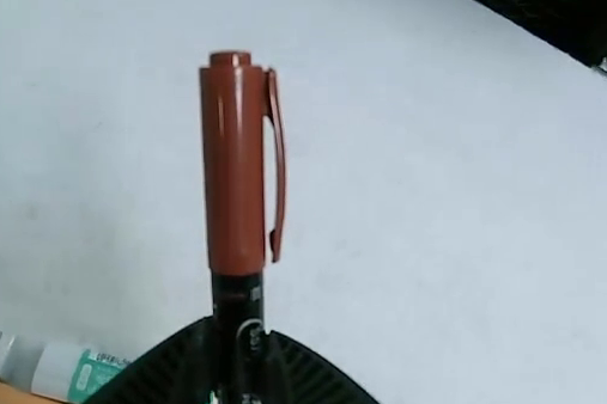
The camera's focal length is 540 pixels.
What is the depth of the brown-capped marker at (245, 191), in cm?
10.7
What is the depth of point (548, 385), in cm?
24.8
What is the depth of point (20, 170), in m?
0.224
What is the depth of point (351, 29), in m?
0.303
